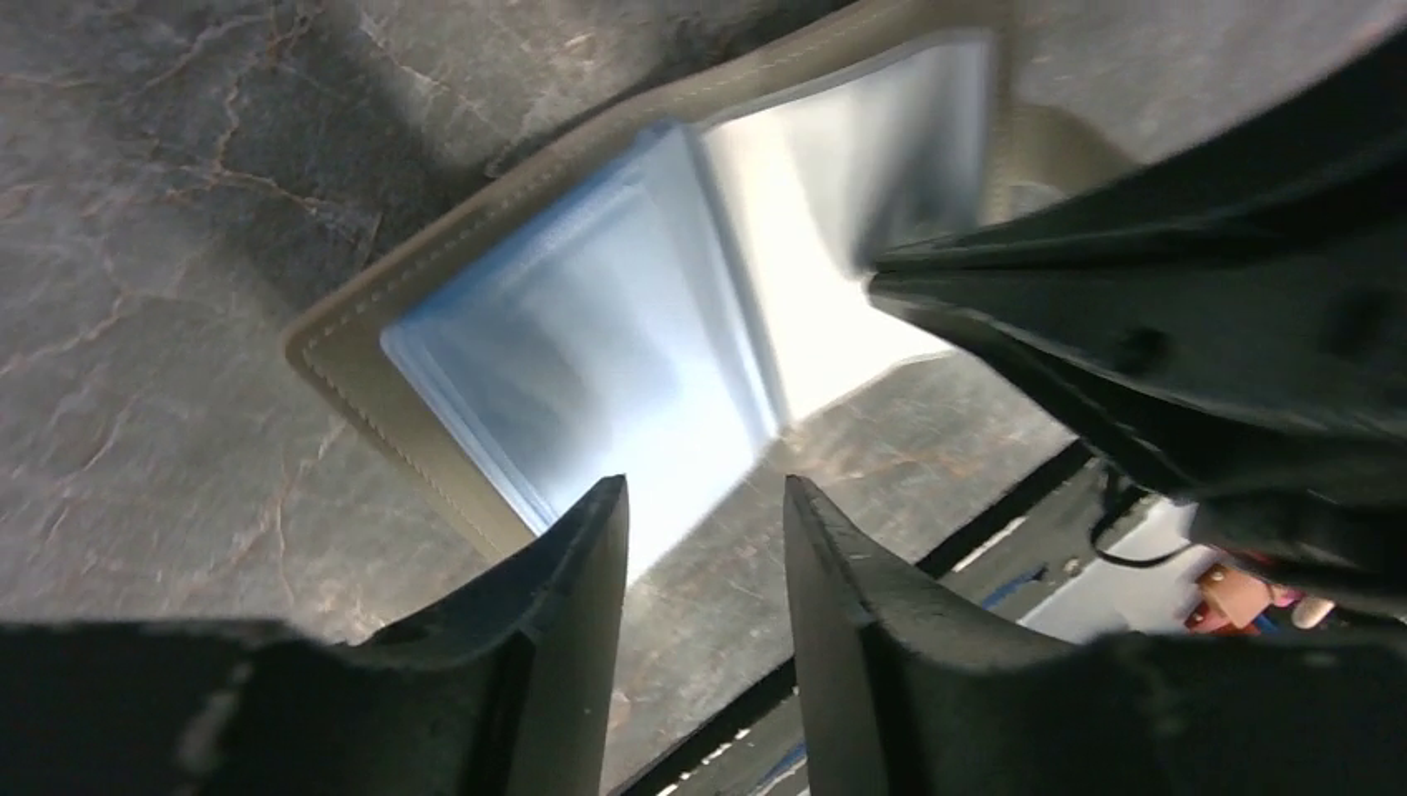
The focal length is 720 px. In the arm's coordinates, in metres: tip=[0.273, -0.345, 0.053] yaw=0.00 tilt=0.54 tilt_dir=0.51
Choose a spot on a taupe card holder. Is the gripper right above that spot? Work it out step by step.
Taupe card holder: at (1037, 148)
Going straight down, the gripper lands at: (656, 424)
Gap right in the image ≈ 0.123 m
Gap up in the image ≈ 0.044 m
Image right, in the arm's axes = (cos(yaw), sin(yaw)) = (cos(0.00), sin(0.00)) = (1.000, 0.000)
Image up, in the arm's axes = (-sin(yaw), cos(yaw)) = (0.000, 1.000)
Move = gap right × image right + gap up × image up = 0.123 × (1.000, 0.000) + 0.044 × (0.000, 1.000) = (0.123, 0.044) m
New position = tip + move = (0.273, -0.345) + (0.123, 0.044) = (0.396, -0.301) m
Length of the move = √(0.123² + 0.044²) = 0.131 m
Lined up (within 0.02 m)? 0.131 ≥ 0.02, so no
